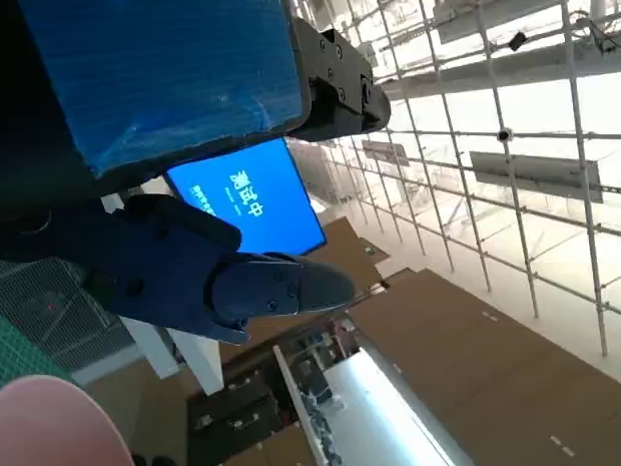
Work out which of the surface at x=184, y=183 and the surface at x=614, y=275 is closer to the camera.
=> the surface at x=184, y=183
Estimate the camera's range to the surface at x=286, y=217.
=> 4.1 feet
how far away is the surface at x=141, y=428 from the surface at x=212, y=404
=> 2.9 feet
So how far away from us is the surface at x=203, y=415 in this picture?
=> 9.9 feet
